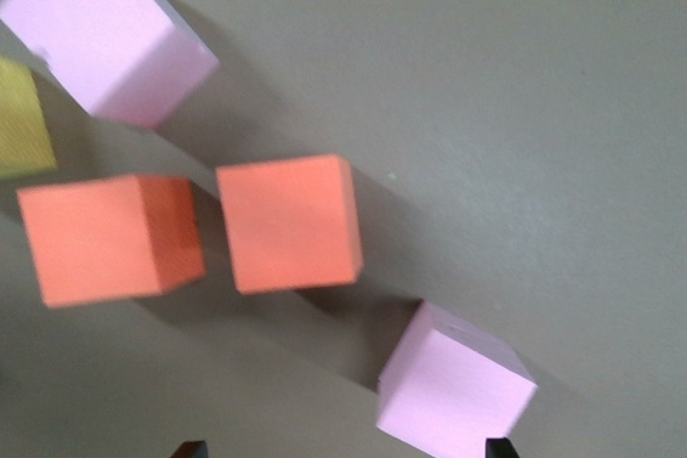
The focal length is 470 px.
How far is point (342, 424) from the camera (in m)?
0.307
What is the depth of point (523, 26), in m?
0.265
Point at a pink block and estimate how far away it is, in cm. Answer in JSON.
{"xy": [455, 388], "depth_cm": 23.6}
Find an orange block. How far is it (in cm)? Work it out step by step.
Pixel: (118, 236)
Endpoints: (104, 180), (119, 298)
Size in pixels = sqrt((119 - 104)^2 + (298 - 180)^2) = 119 px
Real size ≈ 6.0 cm
Distance = focal length * real size / size in pixels = 470 * 6.0 / 119 = 23.7 cm
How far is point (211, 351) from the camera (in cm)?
30.2
